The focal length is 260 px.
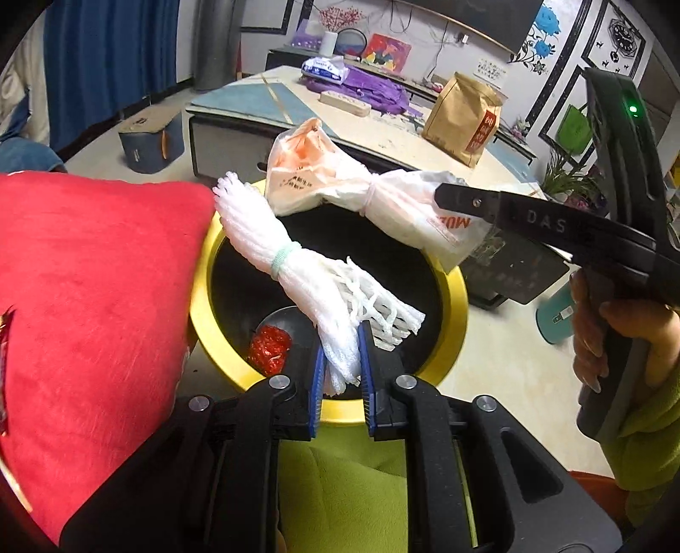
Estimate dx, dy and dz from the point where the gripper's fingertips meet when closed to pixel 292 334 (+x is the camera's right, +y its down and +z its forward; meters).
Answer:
(-0.083, 0.075, 0.311)

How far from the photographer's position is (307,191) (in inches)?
6.79

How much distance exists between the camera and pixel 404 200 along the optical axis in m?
0.17

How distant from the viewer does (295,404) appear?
0.07 meters

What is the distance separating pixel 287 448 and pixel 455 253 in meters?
0.20

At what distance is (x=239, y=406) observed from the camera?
6.5cm

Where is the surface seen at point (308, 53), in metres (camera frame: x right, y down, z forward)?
(-0.212, -1.474, 1.314)

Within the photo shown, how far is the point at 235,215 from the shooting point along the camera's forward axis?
131mm

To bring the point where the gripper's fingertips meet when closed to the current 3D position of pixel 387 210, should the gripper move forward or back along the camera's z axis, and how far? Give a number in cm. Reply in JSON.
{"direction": "forward", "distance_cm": 4.2}

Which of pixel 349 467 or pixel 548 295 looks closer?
pixel 349 467

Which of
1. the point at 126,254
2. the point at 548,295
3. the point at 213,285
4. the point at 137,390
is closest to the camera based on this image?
the point at 137,390

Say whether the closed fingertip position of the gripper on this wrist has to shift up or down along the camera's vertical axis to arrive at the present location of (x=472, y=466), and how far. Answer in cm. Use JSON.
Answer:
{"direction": "down", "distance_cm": 2.1}

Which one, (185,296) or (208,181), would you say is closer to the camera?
(185,296)

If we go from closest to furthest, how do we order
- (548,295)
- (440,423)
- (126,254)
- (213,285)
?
1. (440,423)
2. (126,254)
3. (213,285)
4. (548,295)

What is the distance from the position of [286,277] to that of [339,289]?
2.6cm

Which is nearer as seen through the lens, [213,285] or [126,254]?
[126,254]

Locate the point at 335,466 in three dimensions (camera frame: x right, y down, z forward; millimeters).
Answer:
(-4, 155, 165)

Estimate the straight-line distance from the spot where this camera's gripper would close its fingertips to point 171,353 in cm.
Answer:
10.4

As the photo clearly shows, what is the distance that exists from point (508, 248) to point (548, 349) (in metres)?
0.70

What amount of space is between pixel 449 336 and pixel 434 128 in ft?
2.19

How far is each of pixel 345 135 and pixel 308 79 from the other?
43.2 centimetres

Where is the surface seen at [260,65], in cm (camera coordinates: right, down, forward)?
(-69.7, -179.3, 169.2)

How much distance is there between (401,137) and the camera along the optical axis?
659mm

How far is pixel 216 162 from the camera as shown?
0.70 metres

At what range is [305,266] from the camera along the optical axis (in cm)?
12.1

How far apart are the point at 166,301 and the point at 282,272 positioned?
7.9 centimetres

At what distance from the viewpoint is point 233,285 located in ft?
0.94
